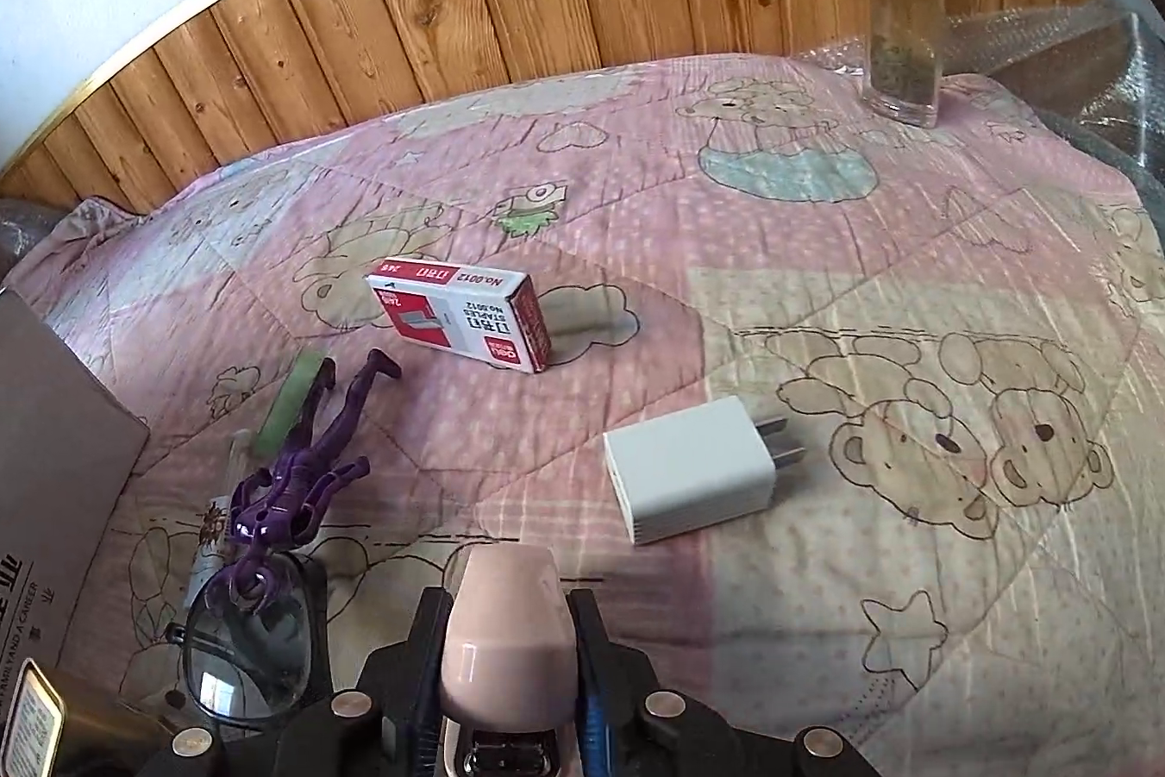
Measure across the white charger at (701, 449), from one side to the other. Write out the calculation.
True size ≈ 3.3 cm
Opposite edges: (689, 408), (724, 522)
Size in pixels = √((724 − 689)² + (522 − 408)²) = 119 px
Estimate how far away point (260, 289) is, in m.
0.296
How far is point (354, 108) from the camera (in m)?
0.450
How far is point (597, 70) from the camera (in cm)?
38.3
